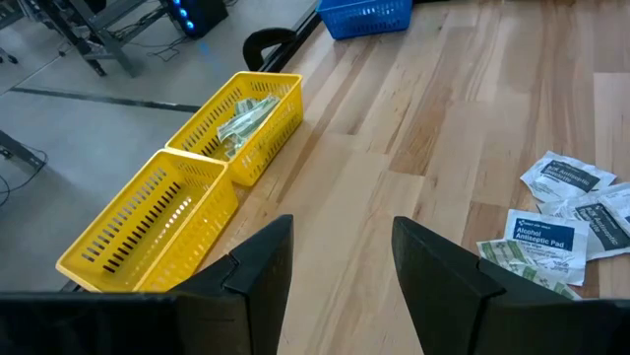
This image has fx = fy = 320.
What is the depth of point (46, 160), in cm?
244.7
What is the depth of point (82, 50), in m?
3.14
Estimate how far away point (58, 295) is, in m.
0.04
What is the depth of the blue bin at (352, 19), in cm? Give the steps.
Actual span ≈ 13.8 cm
Opposite edges: (323, 19), (409, 19)
Span in the image = 409 − 323 = 86 px
Distance = focal length × actual span ÷ span in the image = 320 × 13.8 ÷ 86 = 51.3 cm
